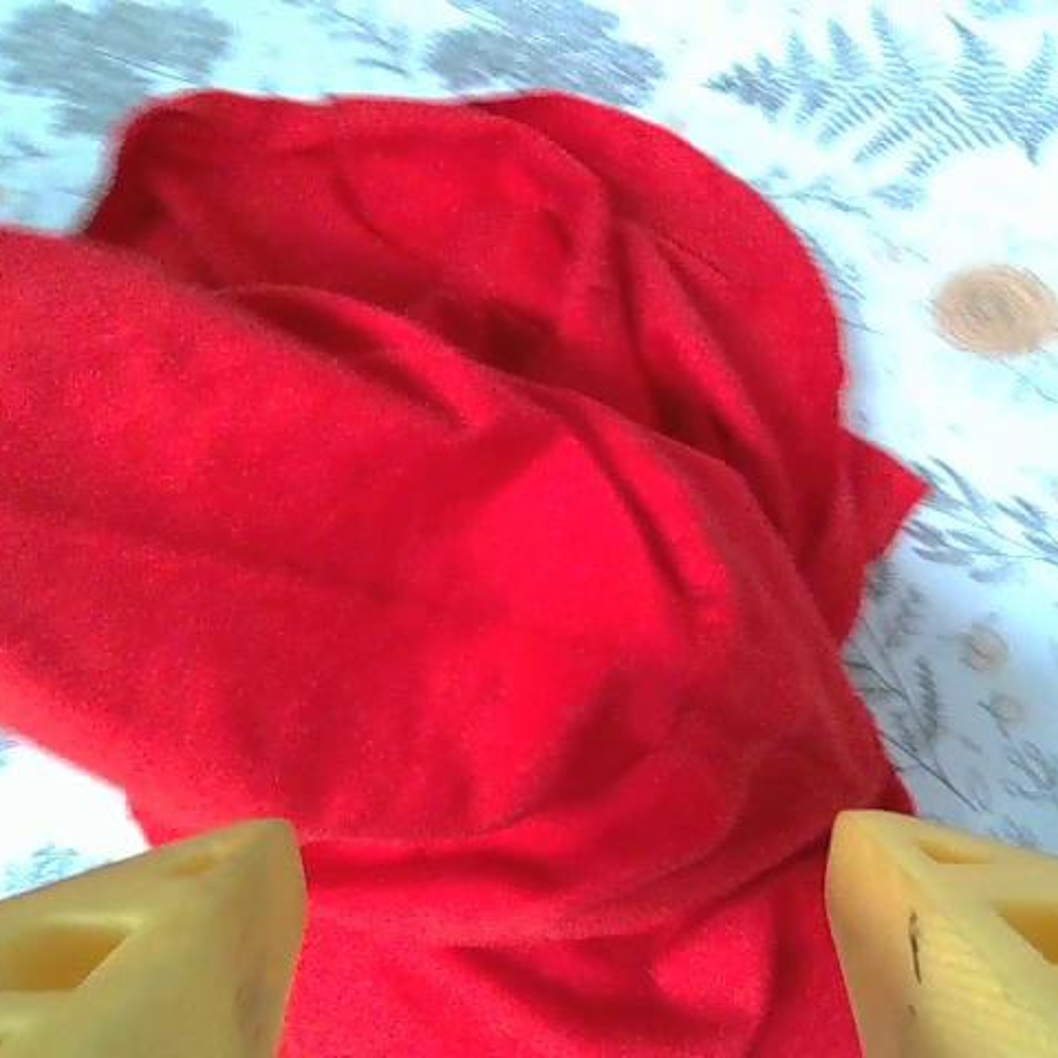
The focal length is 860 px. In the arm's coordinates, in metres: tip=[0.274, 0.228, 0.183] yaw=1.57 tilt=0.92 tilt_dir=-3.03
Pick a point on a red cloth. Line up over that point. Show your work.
Red cloth: at (400, 494)
Spot straight below the gripper: (638, 913)
Offset right in the image ≈ -0.033 m
Offset up in the image ≈ 0.065 m
Image right, in the arm's axes = (cos(yaw), sin(yaw)) = (cos(1.57), sin(1.57)) = (0.001, 1.000)
Image up, in the arm's axes = (-sin(yaw), cos(yaw)) = (-1.000, 0.001)
Move = offset right * image right + offset up * image up = -0.033 * (0.001, 1.000) + 0.065 * (-1.000, 0.001) = (-0.065, -0.033) m
Goal = tip + move = (0.274, 0.228) + (-0.065, -0.033) = (0.209, 0.195) m
Length of the move = sqrt((-0.065)^2 + (-0.033)^2) = 0.073 m
Already lined up (within 0.02 m)? 0.073 >= 0.02, so no
